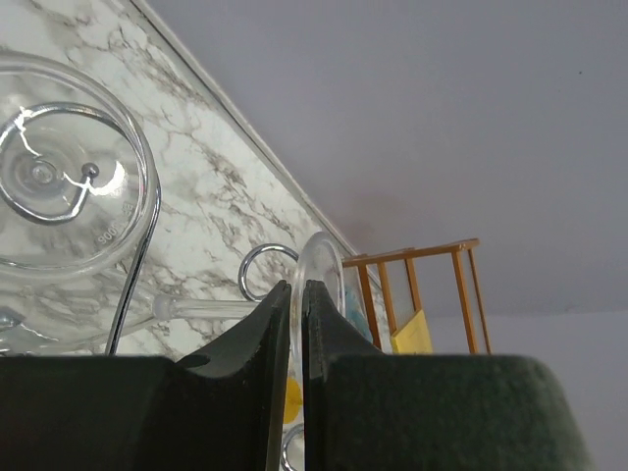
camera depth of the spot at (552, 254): 78 cm
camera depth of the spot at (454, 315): 108 cm
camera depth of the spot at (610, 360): 82 cm
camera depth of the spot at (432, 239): 84 cm
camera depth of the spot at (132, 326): 47 cm
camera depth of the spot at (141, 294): 49 cm
